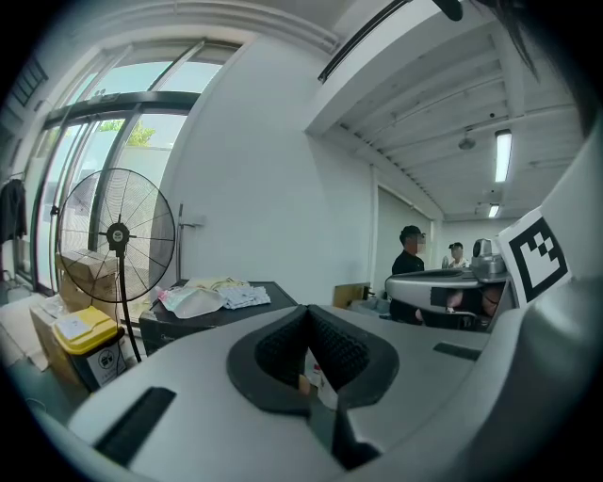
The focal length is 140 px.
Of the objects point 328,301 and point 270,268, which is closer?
point 270,268

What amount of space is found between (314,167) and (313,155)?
0.432 feet

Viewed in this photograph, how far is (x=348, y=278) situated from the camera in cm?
161.0

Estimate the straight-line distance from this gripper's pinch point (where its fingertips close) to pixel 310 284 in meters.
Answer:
1.316

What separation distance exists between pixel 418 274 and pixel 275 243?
1127 millimetres

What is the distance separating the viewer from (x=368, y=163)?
1822 millimetres

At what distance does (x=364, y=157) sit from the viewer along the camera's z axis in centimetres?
173.2

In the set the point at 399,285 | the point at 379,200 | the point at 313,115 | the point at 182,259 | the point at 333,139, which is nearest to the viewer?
the point at 399,285

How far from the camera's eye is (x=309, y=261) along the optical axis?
1.351 metres

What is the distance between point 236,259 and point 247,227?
0.867ft

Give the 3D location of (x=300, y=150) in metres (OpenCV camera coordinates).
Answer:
(-0.036, -0.886, 1.286)

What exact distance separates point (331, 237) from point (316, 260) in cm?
29.4

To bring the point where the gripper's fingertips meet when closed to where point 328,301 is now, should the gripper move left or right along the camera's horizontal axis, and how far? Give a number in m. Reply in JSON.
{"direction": "right", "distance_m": 0.264}

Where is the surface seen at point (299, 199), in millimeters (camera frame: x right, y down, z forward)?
(-42, -368, 1291)

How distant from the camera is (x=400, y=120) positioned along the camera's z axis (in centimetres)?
115.2

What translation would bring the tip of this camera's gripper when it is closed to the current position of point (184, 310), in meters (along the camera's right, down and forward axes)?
(-0.371, 0.165, 0.220)

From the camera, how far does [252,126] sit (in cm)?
105.0

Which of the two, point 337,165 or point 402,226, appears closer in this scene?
point 337,165

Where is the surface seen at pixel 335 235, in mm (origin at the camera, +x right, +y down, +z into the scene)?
(347, -31, 1508)

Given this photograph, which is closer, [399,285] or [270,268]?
[399,285]

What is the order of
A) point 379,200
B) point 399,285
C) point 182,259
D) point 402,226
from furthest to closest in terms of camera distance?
point 402,226 > point 379,200 > point 182,259 > point 399,285

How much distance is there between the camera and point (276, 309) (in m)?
0.520

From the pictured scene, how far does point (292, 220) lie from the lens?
1.262 m

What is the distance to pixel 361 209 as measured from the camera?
5.627ft

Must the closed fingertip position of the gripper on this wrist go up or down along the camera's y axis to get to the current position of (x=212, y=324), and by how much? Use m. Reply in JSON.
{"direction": "down", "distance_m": 0.203}

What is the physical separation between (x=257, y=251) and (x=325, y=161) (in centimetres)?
117.8

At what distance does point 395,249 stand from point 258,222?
2.450 metres
